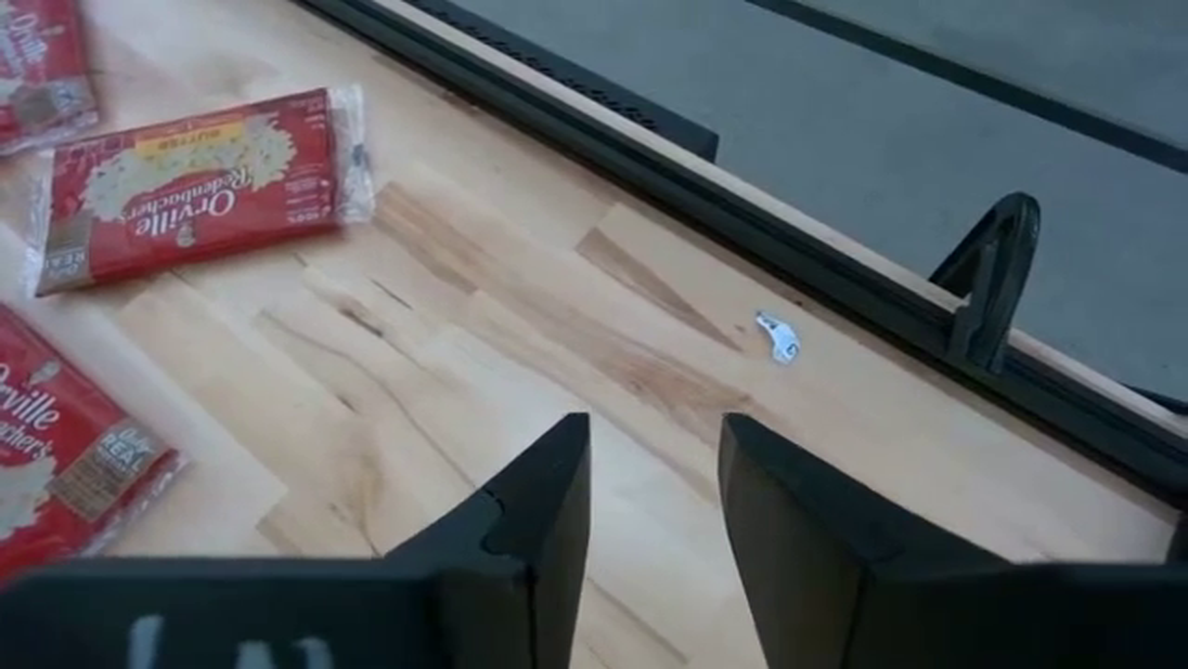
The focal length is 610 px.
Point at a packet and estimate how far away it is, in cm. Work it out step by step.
Pixel: (205, 186)
Edges: (32, 224), (362, 154)
Size in pixels = √((362 - 32)² + (224 - 154)²) = 337 px
True size ≈ 19.0 cm
Distance from the camera = focal length · true size / size in pixels = 610 · 19.0 / 337 = 34.4 cm
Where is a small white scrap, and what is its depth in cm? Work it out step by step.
Pixel: (786, 342)
Edges: (771, 316), (791, 362)
Size in pixels = √((791 - 771)² + (362 - 316)²) = 50 px
True size ≈ 2.5 cm
Distance from the camera = focal length · true size / size in pixels = 610 · 2.5 / 50 = 30.5 cm
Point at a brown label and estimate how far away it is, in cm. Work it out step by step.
Pixel: (117, 458)
Edges: (87, 448), (127, 489)
Size in pixels = √((127 - 87)² + (489 - 448)²) = 57 px
True size ≈ 2.6 cm
Distance from the camera = focal length · true size / size in pixels = 610 · 2.6 / 57 = 27.8 cm
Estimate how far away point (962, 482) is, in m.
0.270
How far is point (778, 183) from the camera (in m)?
1.331
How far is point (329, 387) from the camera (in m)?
0.297
